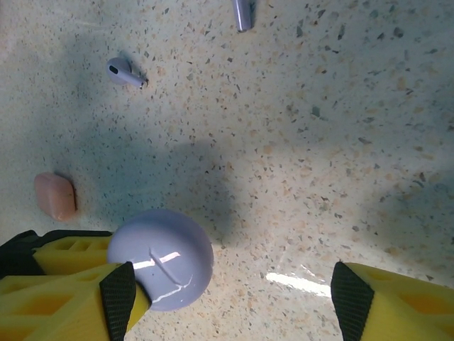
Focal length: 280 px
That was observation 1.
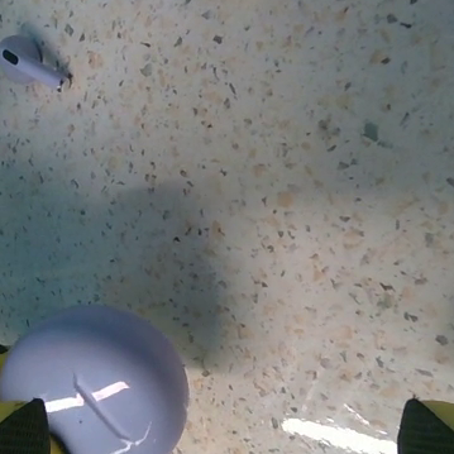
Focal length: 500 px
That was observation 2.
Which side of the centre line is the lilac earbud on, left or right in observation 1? left
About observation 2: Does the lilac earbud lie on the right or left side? left
